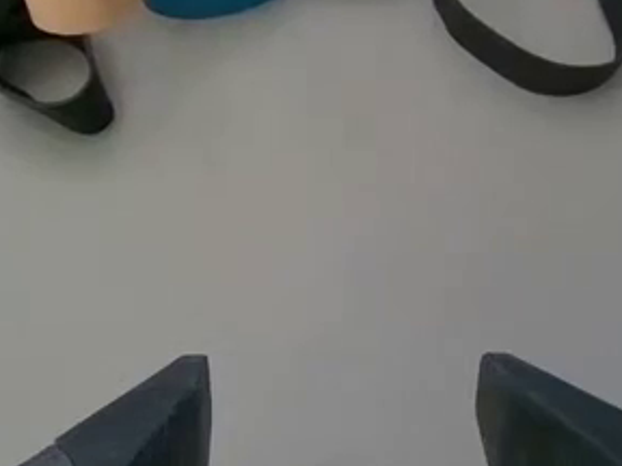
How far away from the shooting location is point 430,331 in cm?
19.3

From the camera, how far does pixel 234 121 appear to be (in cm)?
22.4

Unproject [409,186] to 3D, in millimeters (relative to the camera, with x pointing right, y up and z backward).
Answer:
(29, 14, -214)

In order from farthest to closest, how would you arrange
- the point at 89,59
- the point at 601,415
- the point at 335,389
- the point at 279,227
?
the point at 89,59 → the point at 279,227 → the point at 335,389 → the point at 601,415

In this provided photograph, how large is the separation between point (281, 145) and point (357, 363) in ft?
0.24

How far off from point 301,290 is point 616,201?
0.322ft

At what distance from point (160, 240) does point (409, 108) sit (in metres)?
0.09

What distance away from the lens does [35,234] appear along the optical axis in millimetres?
205

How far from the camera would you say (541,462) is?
85mm

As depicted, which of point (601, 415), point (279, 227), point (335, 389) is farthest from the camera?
point (279, 227)

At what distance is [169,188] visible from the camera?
0.21 metres

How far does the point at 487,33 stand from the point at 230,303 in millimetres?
121

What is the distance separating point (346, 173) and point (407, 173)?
18mm

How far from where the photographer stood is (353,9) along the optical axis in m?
0.25

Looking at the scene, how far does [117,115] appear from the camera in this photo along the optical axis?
0.23 meters

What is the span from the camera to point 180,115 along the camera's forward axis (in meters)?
0.23

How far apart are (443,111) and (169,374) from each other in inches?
6.14

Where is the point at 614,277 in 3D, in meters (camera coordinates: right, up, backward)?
(0.086, -0.013, -0.202)

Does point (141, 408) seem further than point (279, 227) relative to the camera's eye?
No

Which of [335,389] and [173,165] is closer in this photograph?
[335,389]

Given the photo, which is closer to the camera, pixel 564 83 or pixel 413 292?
pixel 413 292

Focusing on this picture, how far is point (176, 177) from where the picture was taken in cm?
21.4

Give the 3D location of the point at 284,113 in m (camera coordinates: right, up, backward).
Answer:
(-0.009, 0.038, -0.226)
